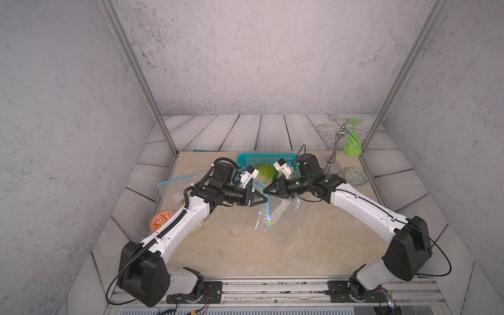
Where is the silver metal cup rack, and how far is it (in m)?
(337, 126), 0.931 m
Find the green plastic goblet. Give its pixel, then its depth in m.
(353, 145), 0.867 m
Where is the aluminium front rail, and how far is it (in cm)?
(250, 290), 76.0 cm
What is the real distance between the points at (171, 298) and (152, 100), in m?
0.881
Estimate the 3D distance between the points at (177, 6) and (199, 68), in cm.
22.9
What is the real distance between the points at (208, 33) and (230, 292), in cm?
101.9
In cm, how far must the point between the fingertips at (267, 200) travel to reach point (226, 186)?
16.2
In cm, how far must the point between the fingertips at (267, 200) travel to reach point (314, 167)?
21.5
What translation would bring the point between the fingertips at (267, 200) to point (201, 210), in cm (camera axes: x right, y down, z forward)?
-18.5, -0.8, -19.6
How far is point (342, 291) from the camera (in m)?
0.742
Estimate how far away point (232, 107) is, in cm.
105.2
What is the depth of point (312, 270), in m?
0.803
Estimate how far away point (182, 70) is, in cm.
90.2
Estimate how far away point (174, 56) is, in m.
0.856
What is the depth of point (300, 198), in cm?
67.9
